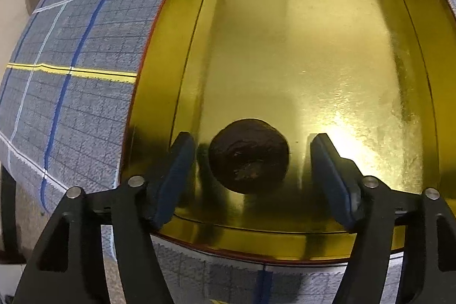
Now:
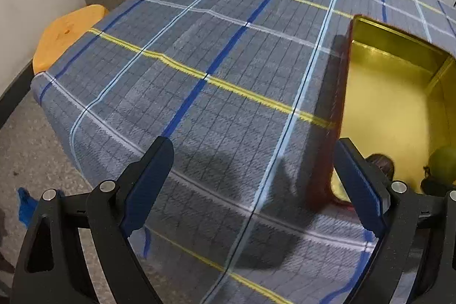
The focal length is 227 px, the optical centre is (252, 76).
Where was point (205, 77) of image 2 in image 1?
[70, 71]
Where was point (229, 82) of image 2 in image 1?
[86, 67]
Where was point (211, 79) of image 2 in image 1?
[74, 71]
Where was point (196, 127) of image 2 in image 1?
[65, 131]
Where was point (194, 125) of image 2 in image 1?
[63, 128]
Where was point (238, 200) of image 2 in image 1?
hidden
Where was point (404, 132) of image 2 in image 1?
[324, 59]
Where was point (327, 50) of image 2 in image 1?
out of view
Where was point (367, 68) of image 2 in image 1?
out of view
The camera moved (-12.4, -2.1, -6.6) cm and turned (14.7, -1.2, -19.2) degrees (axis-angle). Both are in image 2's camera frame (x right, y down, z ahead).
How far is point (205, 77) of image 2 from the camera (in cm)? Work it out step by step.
Match in image 1: (70, 71)
Lens distortion: too large to triangulate
Estimated depth ≈ 24.8 cm
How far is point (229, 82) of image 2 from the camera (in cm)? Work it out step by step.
Match in image 1: (86, 67)
Lens distortion: too large to triangulate
Estimated depth ≈ 24.5 cm
